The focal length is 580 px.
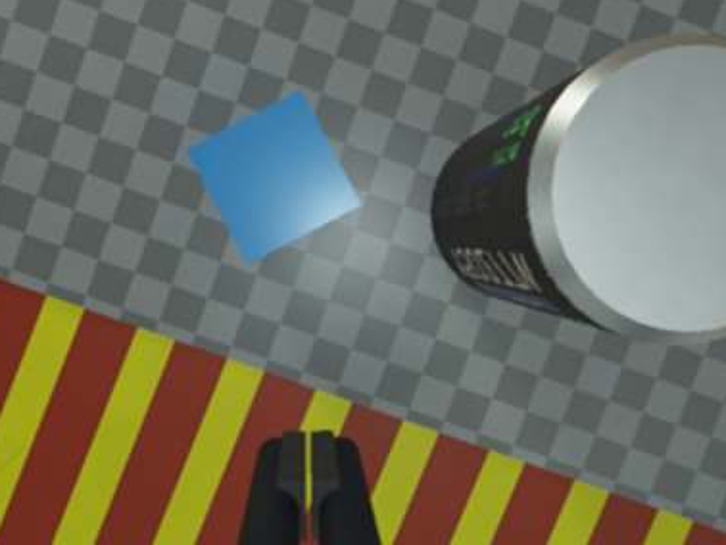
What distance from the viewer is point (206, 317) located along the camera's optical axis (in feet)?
0.782

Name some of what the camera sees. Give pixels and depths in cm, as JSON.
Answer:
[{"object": "can", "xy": [638, 194], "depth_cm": 14.0}, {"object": "cube", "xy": [273, 177], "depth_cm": 19.5}]

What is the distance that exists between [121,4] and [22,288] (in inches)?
4.88

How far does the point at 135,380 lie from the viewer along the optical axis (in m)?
0.239

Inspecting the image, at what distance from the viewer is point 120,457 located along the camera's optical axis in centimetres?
24.0

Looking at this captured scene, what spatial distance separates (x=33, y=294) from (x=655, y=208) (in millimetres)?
226

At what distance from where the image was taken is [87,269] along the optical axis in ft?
0.760

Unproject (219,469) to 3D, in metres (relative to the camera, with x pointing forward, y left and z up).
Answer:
(0.245, 0.061, -0.084)

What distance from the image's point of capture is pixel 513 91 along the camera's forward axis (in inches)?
9.74

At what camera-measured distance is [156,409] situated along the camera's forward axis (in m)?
0.240

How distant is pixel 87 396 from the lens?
9.32 inches

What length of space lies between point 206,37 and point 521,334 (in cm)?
18.1

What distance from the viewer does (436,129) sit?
24.5cm

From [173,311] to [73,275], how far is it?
0.044 metres

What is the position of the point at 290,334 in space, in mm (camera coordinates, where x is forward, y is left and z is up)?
(243, 31, -26)
